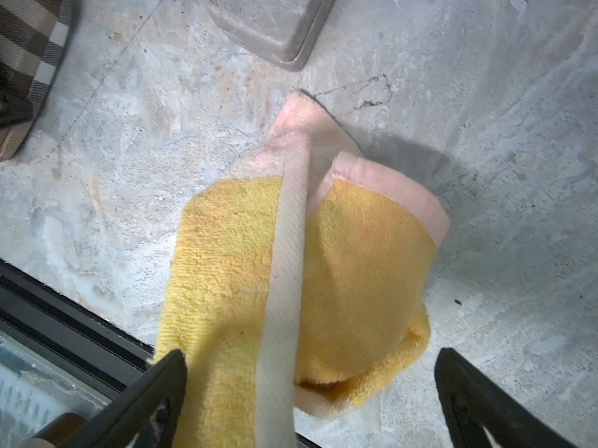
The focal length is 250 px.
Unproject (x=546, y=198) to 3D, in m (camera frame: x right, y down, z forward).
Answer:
(0.169, -0.016, 0.165)

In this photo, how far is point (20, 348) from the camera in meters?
0.261

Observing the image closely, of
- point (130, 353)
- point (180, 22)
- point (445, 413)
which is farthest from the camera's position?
point (130, 353)

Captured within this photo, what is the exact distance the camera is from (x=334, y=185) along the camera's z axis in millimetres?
120

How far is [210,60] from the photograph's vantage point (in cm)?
20.2

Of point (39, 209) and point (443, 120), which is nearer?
point (443, 120)

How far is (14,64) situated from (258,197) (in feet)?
0.834

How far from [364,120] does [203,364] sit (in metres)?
0.169

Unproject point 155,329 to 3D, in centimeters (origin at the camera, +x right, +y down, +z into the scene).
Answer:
(-12.8, 8.8, 23.1)

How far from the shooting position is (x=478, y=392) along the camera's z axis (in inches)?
2.46

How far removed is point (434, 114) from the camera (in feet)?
0.570

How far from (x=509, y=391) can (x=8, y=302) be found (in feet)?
1.487

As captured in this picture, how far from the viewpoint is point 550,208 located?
6.51 inches

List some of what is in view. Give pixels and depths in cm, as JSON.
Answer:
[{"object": "yellow cloth", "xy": [361, 264], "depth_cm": 10.9}]

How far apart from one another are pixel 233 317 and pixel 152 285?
0.176 meters

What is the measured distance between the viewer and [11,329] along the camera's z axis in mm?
262

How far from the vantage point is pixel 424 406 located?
0.275 ft

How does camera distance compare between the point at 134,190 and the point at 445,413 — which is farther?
the point at 134,190
